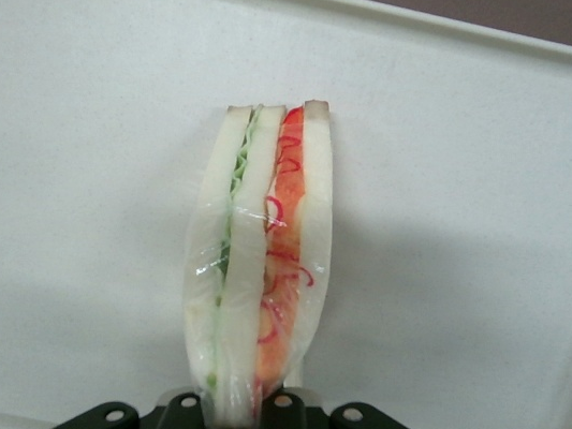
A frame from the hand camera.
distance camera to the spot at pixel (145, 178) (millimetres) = 206
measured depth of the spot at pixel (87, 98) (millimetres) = 200
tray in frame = True.
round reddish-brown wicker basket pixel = Round reddish-brown wicker basket not found.
